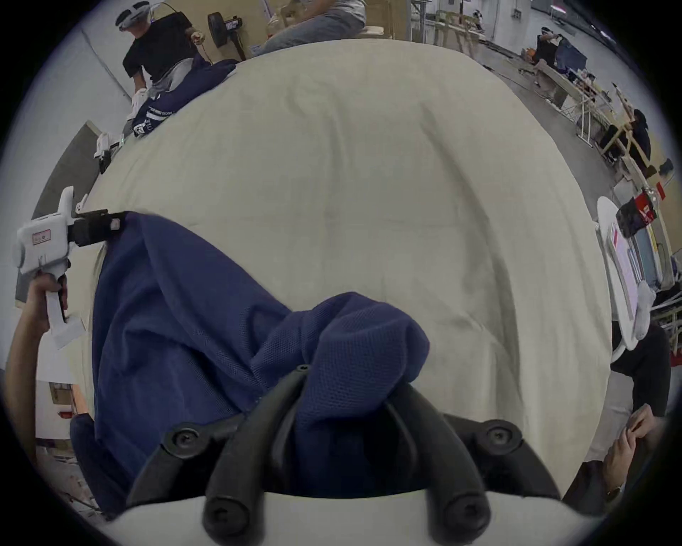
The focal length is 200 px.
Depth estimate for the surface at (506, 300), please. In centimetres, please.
11.3
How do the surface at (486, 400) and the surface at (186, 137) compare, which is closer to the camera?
surface at (486, 400)
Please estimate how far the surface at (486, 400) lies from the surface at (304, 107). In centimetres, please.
35.0
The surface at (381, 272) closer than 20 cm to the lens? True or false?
true
